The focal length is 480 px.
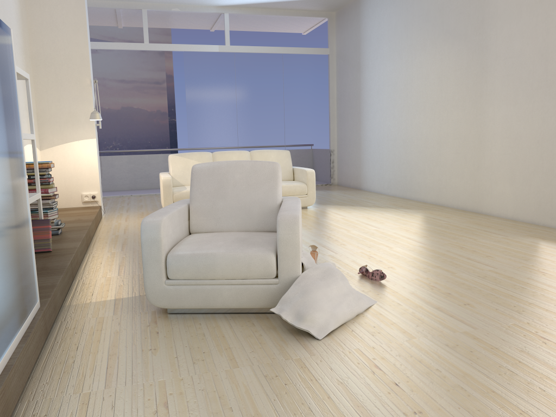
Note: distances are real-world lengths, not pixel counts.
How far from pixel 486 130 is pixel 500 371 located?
4511mm

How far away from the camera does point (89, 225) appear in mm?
5055

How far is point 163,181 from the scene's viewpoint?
635cm

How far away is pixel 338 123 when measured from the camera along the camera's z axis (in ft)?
33.3

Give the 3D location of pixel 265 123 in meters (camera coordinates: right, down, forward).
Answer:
(-0.25, -1.74, 9.88)

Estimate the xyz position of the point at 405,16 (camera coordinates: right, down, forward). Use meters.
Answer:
(1.98, -2.97, 7.44)

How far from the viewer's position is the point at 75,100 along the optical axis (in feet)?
21.1

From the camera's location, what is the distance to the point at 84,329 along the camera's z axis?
8.59 feet

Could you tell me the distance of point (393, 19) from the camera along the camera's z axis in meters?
7.80

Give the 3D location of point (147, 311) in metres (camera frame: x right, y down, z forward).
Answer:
(-0.78, 0.62, 2.87)

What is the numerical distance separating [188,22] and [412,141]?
5538 mm

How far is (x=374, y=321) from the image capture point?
2.62 meters

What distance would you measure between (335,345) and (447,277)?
142 cm

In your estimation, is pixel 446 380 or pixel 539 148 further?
pixel 539 148

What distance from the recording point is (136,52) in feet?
48.8

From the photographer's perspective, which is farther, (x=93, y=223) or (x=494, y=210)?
(x=494, y=210)

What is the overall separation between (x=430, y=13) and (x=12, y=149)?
6.26 m

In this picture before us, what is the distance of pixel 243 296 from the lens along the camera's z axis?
9.04ft

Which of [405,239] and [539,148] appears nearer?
[405,239]

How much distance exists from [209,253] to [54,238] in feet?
7.76

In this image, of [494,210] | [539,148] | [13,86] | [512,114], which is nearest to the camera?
[13,86]

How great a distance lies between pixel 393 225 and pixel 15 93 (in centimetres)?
415

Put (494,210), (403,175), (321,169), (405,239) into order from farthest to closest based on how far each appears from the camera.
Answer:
(321,169) > (403,175) > (494,210) > (405,239)
